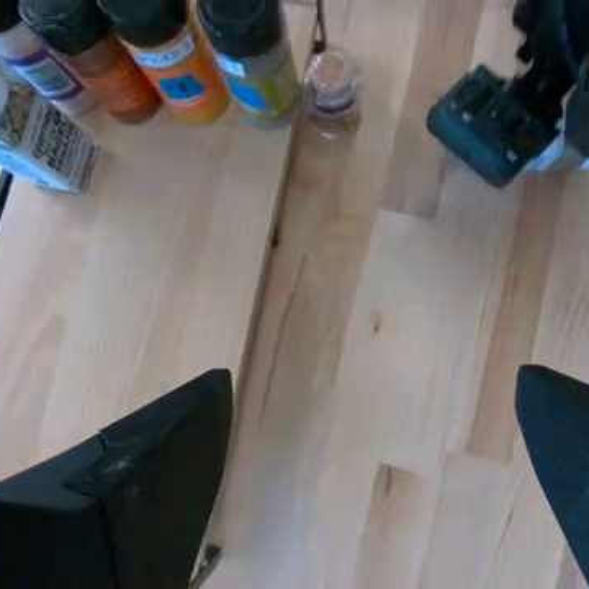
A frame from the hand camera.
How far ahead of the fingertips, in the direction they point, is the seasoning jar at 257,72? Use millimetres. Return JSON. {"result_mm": 232}
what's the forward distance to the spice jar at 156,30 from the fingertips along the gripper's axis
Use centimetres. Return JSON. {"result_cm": 21.5}
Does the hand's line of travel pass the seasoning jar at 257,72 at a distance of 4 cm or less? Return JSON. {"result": false}
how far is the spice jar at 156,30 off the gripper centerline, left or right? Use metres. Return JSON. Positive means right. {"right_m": -0.099}
